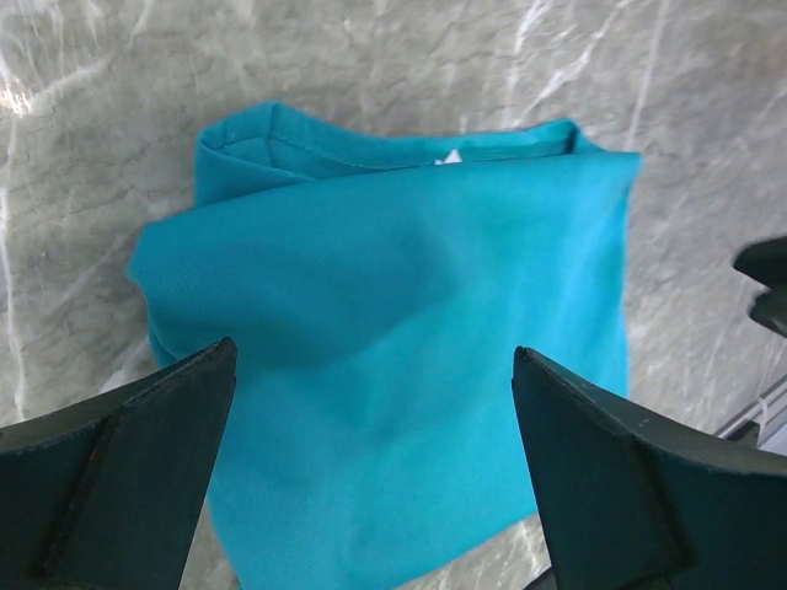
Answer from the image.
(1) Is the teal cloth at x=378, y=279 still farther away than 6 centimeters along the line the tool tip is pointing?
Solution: no
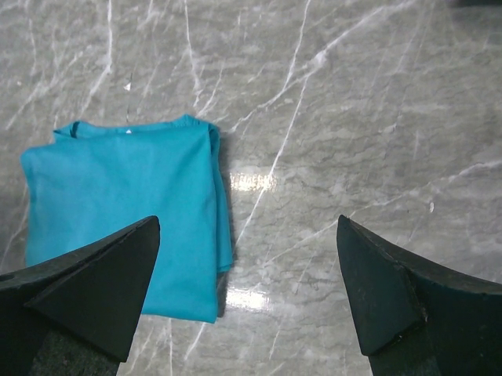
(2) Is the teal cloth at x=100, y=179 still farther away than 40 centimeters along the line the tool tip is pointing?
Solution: no
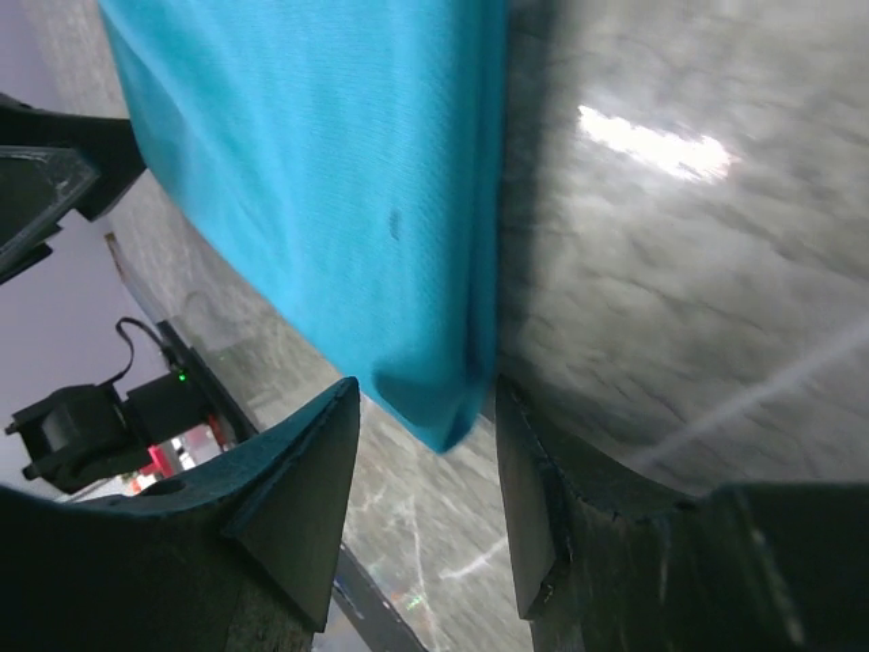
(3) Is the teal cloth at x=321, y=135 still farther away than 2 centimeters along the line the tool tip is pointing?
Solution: yes
